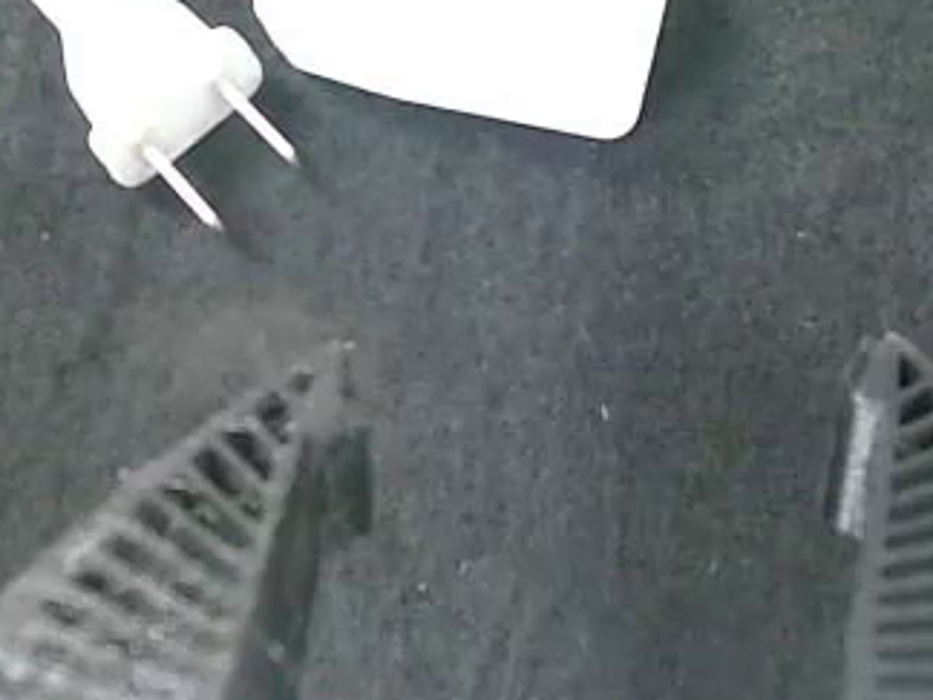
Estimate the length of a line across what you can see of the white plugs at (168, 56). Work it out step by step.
Real size ≈ 2.3 cm
Endpoints: (76, 103), (228, 26)
Size in pixels = sqrt((228 - 76)^2 + (103 - 26)^2) = 170 px
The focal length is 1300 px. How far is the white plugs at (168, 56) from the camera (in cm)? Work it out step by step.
Distance = focal length * real size / size in pixels = 1300 * 2.3 / 170 = 17.6 cm
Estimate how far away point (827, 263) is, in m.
0.165
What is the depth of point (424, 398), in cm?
16.7
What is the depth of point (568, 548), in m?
0.160
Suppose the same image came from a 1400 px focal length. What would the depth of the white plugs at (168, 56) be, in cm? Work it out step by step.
Distance = focal length * real size / size in pixels = 1400 * 2.3 / 170 = 18.9 cm
